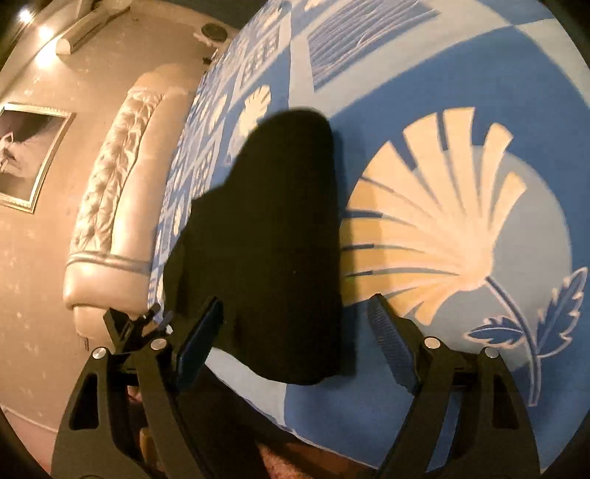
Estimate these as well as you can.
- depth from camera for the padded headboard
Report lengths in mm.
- 949 millimeters
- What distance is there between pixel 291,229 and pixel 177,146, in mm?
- 1394 millimeters
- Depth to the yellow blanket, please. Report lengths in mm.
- The camera can't see the yellow blanket from here.
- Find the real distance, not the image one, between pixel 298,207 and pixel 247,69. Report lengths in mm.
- 525 millimeters
